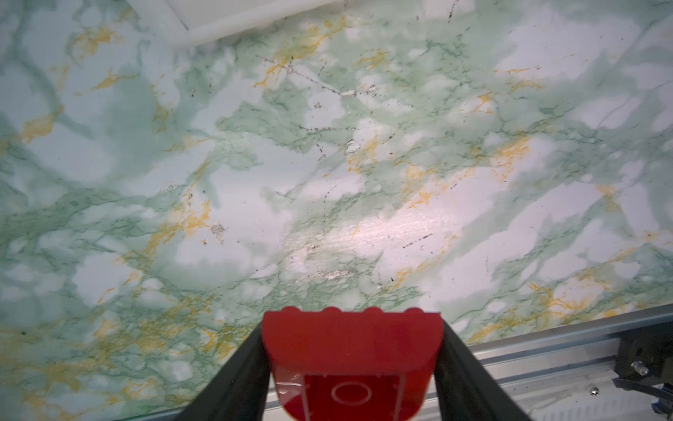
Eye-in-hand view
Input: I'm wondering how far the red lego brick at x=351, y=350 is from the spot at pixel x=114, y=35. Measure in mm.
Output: About 218 millimetres.
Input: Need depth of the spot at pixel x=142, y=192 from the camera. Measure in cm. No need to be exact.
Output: About 17 centimetres.
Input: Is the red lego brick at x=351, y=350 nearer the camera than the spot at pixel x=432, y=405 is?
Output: Yes.
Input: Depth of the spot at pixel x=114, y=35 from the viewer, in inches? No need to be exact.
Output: About 6 inches.
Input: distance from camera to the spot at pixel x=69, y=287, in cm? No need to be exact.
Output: About 19 centimetres.
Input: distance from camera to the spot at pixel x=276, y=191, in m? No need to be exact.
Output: About 0.18 metres.
